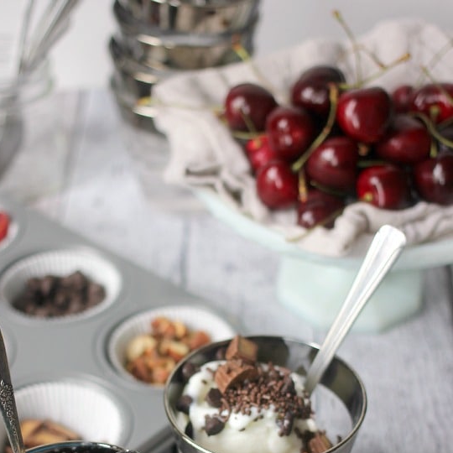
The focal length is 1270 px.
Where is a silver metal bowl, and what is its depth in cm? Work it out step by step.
Location: (184, 49)
Opposite edges: (118, 50), (252, 47)
Span in the image = √((252 - 118)² + (50 - 47)²) = 134 px
Physical span ≈ 8.1 cm
Depth = focal length × physical span / span in the image = 1270 × 8.1 / 134 = 76.8 cm
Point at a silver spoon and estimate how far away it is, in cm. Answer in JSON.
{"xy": [1, 385], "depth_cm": 53.2}
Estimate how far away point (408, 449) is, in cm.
65.0
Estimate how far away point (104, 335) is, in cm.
68.1
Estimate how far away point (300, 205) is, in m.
0.667
